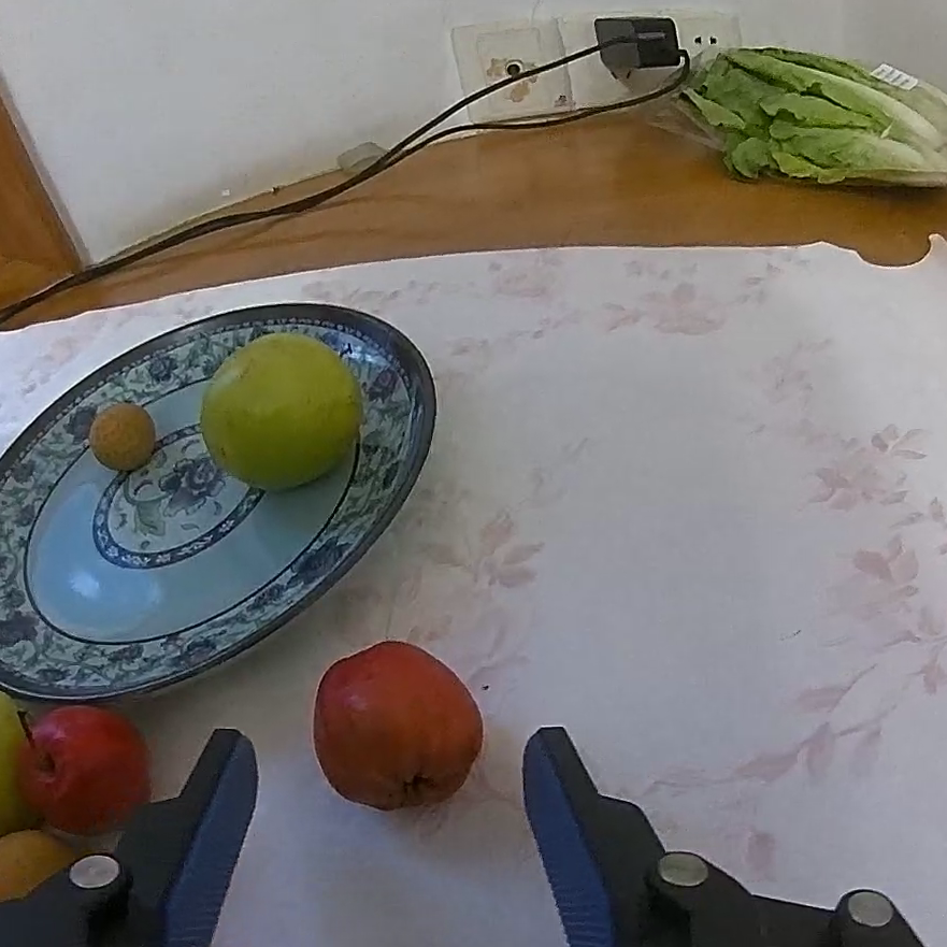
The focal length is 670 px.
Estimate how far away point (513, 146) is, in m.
0.397
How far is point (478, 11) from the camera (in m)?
0.366
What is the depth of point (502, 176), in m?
0.361
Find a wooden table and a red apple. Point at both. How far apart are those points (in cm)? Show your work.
Wooden table: at (606, 173), depth ≈ 33.9 cm
Red apple: at (397, 726), depth ≈ 11.7 cm
Offset across the image ≈ 29.9 cm
Depth offset = 33.9 − 11.7 = 22.2 cm
Total distance = √(offset across the image² + depth offset²) = √(29.9² + 22.2²) = 37.2 cm
